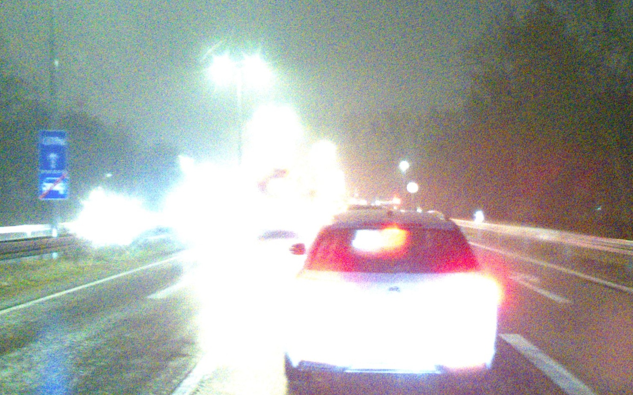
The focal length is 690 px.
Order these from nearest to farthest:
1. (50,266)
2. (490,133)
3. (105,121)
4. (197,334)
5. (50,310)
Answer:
(197,334) → (50,310) → (50,266) → (105,121) → (490,133)

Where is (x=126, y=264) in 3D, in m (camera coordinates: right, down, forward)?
(-4.80, 1.62, 17.54)

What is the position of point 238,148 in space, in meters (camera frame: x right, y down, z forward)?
(-5.09, -3.07, 45.33)

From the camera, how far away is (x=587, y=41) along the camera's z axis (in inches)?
983

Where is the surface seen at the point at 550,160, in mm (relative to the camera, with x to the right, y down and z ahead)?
(12272, -1849, 35746)

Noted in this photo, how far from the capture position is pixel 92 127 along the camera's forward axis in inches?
635

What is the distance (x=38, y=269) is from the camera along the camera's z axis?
46.4ft

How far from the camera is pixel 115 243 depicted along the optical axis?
19350 mm

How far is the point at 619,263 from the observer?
56.1 ft

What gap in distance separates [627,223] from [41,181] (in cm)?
1958

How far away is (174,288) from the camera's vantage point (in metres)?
12.6

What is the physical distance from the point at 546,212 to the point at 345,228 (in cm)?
3308

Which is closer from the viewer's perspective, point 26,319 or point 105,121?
point 26,319

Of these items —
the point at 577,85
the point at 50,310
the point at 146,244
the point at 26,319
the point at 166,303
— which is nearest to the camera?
the point at 26,319

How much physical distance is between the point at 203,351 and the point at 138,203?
2500 inches

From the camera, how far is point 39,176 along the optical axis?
1576cm

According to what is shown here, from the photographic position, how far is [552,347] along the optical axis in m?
7.47

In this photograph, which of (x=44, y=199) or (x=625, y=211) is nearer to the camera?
(x=44, y=199)

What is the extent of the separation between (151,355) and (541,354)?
405 centimetres

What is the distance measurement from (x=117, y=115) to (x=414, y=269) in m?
12.7

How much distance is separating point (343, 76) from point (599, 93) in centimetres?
2093

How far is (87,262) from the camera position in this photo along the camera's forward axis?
54.0ft

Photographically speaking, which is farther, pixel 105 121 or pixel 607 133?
pixel 607 133
